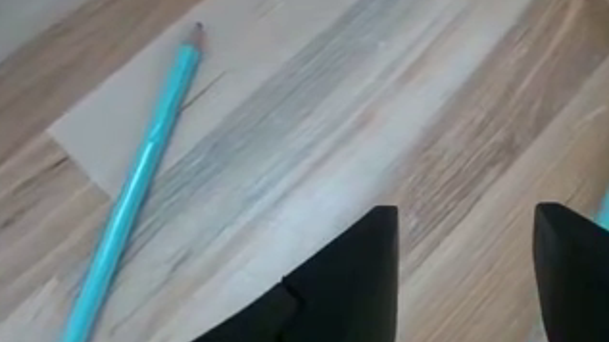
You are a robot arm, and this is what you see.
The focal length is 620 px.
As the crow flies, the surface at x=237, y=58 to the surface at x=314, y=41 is 1 inch.
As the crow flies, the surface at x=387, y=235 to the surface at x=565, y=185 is 6 inches.
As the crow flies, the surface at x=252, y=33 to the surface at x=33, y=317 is 5 inches.
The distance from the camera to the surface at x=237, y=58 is 9 inches.
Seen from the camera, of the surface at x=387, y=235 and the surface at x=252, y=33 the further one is the surface at x=252, y=33.
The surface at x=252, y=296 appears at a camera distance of 8 inches.
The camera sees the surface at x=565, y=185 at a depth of 8 inches.
